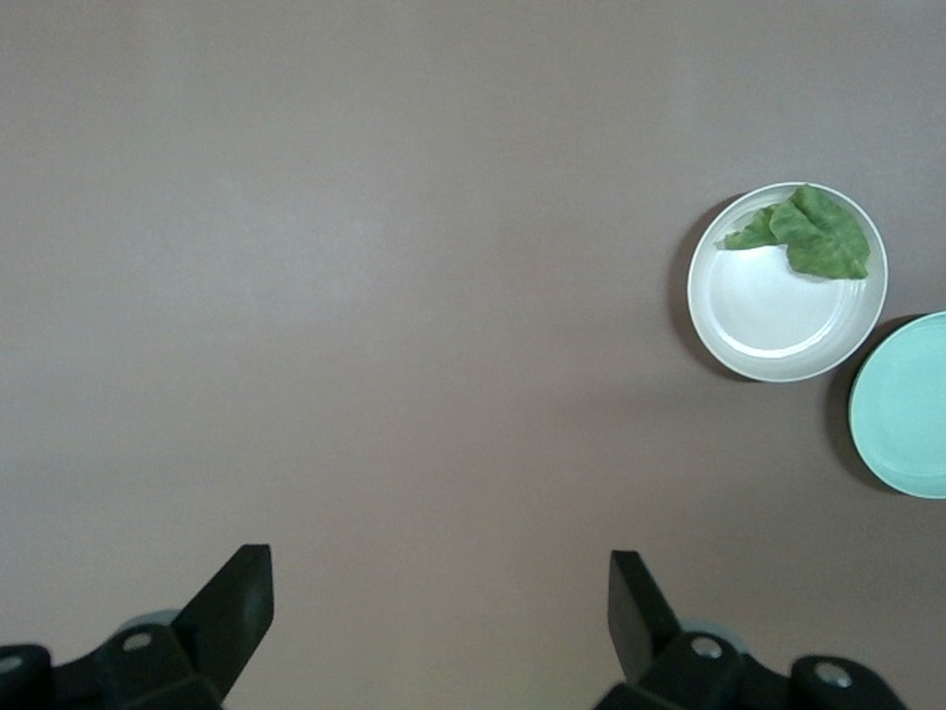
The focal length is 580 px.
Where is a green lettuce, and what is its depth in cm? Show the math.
Pixel: (822, 235)
Endpoints: (756, 213), (870, 250)
Size in the image = √((870 - 756)² + (250 - 213)²) = 120 px
Physical size ≈ 11.6 cm
Distance = focal length × physical size / size in the image = 580 × 11.6 / 120 = 56.1 cm
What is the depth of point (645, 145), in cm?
57.5
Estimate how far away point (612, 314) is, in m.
0.600
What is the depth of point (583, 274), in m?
0.595
